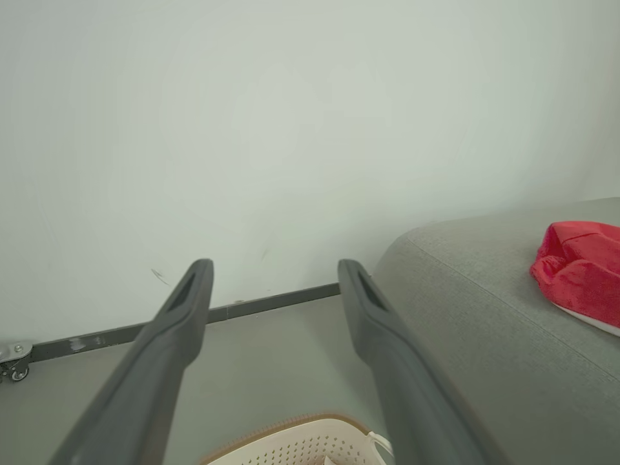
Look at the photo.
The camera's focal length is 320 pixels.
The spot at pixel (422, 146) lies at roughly 95 centimeters from the camera.
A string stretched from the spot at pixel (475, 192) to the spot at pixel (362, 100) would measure 60 centimeters.
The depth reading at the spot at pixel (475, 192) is 115 centimeters.
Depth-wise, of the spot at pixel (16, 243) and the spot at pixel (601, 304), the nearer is the spot at pixel (601, 304).
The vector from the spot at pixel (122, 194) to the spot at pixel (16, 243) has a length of 24 centimeters.
